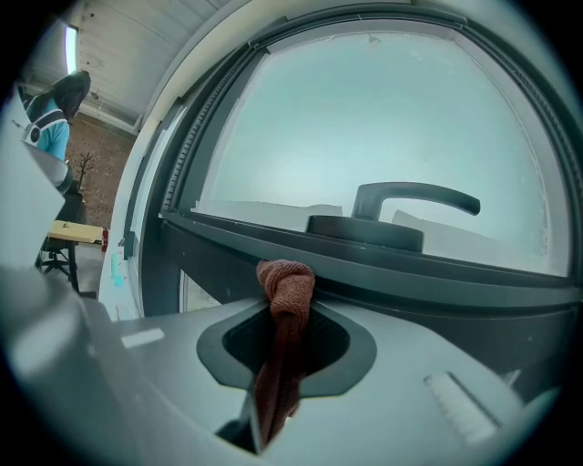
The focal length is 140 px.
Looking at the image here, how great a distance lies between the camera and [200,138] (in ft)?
0.950

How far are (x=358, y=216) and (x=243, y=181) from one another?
0.219 meters

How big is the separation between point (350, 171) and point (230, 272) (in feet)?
0.639

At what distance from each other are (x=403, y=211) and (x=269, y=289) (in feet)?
0.533

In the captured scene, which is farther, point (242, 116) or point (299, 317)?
point (242, 116)

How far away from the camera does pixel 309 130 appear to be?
0.672ft

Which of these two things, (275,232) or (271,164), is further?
(271,164)

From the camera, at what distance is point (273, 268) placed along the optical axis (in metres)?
0.095

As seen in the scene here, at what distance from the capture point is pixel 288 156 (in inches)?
8.49

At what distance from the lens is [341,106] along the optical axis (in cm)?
18.5

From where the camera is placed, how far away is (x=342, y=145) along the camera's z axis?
17.6 cm

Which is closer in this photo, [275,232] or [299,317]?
[299,317]

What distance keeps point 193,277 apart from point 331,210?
8.86 inches

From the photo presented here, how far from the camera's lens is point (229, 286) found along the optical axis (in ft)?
0.470

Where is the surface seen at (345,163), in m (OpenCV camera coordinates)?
(0.073, -0.090, 0.171)

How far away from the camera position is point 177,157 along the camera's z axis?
0.866 feet

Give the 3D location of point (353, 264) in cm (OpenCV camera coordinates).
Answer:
(3.9, 2.3, 8.2)

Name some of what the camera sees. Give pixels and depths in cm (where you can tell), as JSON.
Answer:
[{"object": "black window handle", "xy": [401, 190]}, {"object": "dark red cloth", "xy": [284, 300], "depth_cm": 8.2}]
